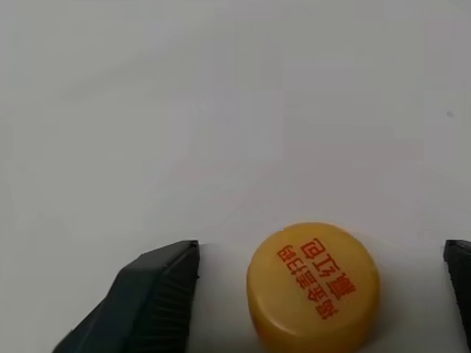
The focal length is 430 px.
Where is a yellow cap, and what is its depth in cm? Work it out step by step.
Position in the image: (313, 284)
Endpoints: (248, 296), (379, 296)
Size in pixels = 379 - 248 = 131 px
True size ≈ 2.5 cm
Distance = focal length · true size / size in pixels = 430 · 2.5 / 131 = 8.2 cm
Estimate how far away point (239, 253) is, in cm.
10.5
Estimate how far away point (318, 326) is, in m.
0.08
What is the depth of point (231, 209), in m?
0.11
